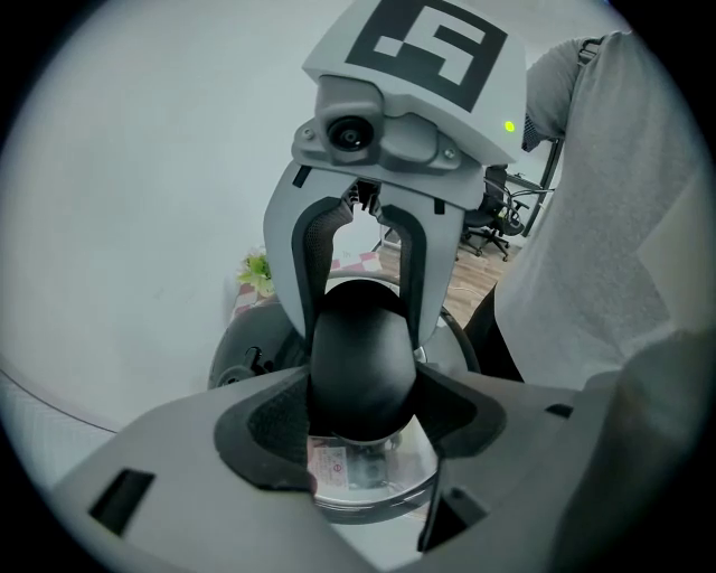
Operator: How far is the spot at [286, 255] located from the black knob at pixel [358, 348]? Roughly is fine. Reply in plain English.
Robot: The distance is about 69 millimeters.
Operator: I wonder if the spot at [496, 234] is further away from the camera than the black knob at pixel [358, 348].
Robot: yep
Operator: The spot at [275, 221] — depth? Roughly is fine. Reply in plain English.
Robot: The spot at [275, 221] sits about 82 millimeters away.
